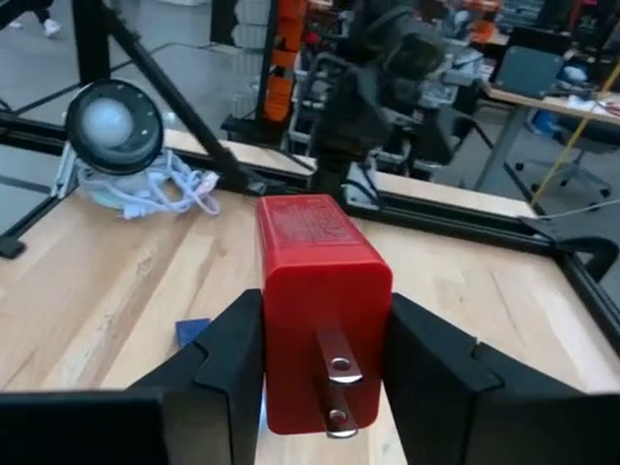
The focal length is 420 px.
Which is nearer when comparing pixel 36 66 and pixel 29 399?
pixel 29 399

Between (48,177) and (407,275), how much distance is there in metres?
2.21

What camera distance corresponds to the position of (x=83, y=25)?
523 millimetres

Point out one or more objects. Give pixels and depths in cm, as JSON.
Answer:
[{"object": "red block", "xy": [314, 304], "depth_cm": 8.9}]

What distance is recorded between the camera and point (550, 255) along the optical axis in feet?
2.17

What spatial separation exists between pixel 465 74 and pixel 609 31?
1.87 m

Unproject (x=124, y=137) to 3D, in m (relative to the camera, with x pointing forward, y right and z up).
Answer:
(0.494, -0.228, 0.117)

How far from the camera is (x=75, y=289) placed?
42.5cm

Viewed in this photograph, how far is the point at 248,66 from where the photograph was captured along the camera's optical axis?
8.817ft

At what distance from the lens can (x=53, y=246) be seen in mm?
473

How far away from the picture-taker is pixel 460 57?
2.04 m

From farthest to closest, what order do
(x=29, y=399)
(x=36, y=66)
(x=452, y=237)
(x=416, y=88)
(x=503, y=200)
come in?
(x=36, y=66) → (x=503, y=200) → (x=452, y=237) → (x=416, y=88) → (x=29, y=399)

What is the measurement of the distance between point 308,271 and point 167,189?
21.28 inches

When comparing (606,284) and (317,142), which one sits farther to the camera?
(606,284)

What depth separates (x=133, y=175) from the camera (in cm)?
52.2

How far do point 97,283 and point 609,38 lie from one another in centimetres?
372.9

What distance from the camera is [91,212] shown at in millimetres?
540

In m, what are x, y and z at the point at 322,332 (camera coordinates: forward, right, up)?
(0.089, 0.002, -0.021)
